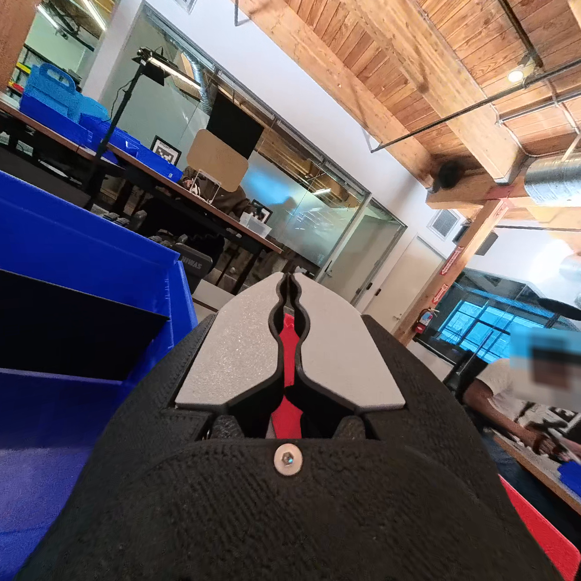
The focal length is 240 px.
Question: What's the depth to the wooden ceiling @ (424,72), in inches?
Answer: About 97.5 inches.

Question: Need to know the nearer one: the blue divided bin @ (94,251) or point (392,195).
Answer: The blue divided bin @ (94,251).

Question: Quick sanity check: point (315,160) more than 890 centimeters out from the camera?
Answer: Nope.

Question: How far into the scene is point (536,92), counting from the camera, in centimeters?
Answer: About 234.9 centimeters.

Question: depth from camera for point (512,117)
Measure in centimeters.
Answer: About 263.1 centimeters.

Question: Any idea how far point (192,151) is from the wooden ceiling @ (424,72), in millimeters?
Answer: About 2588 millimeters.

